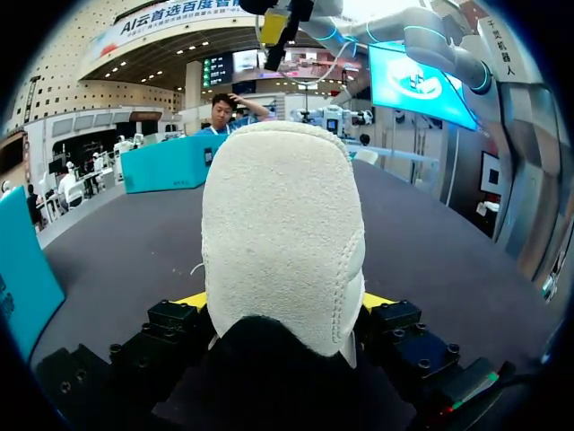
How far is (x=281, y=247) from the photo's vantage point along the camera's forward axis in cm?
5.5

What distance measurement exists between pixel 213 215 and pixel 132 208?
442 mm

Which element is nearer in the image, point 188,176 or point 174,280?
point 174,280

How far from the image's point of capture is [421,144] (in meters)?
2.735

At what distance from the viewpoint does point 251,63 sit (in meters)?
4.467

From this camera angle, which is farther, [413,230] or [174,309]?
[413,230]

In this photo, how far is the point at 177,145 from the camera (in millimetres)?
404

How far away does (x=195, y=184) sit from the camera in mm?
457

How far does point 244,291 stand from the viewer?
0.056m

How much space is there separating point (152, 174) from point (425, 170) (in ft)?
10.681

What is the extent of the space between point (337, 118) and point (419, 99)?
5.806ft

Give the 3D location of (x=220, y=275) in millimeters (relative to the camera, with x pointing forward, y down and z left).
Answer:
(58, 18, 21)

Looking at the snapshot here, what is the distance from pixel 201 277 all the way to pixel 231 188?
140 mm

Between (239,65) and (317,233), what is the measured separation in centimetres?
685.4

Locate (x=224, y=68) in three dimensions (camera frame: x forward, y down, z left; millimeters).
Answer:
(4537, -4975, 1993)

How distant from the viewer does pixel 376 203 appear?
0.347 metres

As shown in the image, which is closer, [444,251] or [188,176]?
[444,251]

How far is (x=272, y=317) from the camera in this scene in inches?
2.13

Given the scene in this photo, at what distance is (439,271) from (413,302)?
6.9 centimetres

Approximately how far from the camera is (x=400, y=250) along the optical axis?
20.0cm

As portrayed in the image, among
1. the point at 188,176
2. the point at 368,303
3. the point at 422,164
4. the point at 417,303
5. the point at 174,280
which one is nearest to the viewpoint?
the point at 368,303

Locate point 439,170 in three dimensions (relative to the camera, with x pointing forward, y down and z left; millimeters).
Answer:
(1443, -521, -1614)

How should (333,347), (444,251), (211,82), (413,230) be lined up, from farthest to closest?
(211,82), (413,230), (444,251), (333,347)
